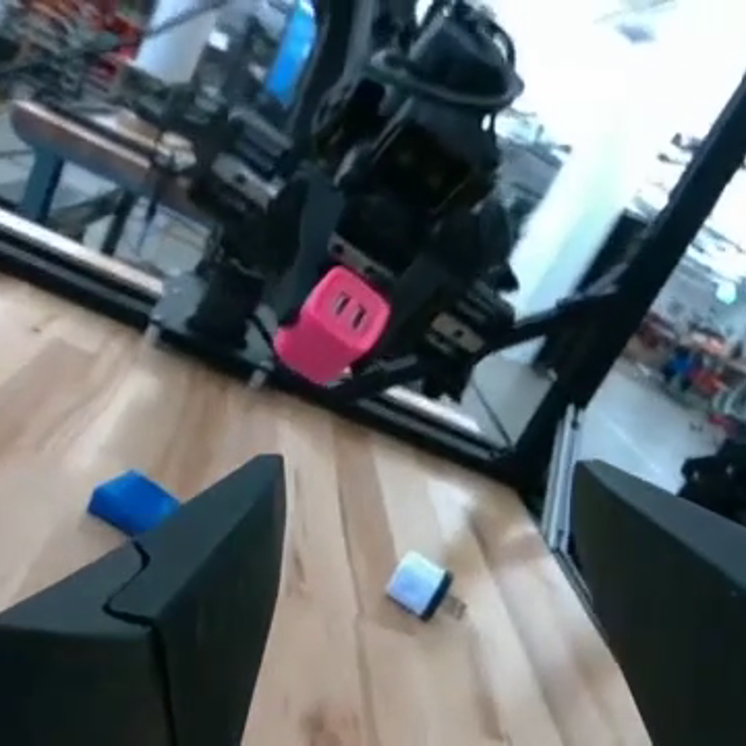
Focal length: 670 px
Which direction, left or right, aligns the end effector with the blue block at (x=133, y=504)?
Left
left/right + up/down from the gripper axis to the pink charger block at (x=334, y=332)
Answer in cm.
Left by 2.3 centimeters, then down by 2.2 centimeters
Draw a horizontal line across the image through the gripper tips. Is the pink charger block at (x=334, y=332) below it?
No
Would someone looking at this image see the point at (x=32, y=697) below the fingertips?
Yes
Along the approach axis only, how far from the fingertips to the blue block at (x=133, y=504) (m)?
0.227 meters
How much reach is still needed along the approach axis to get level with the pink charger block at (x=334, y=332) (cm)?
17.1 centimeters
